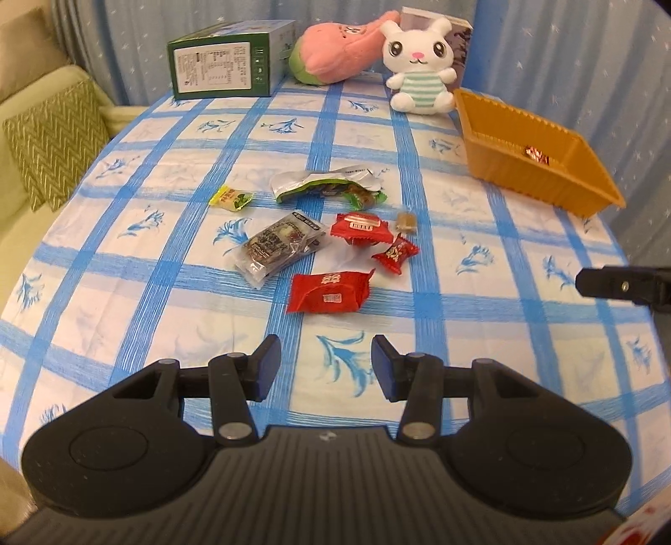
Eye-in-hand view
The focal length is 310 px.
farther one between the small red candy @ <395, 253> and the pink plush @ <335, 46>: pink plush
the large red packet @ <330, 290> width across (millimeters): 31
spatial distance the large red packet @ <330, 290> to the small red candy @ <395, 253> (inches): 2.9
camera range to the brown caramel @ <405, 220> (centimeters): 31.1
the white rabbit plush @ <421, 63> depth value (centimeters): 42.5
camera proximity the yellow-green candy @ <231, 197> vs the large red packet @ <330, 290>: large red packet
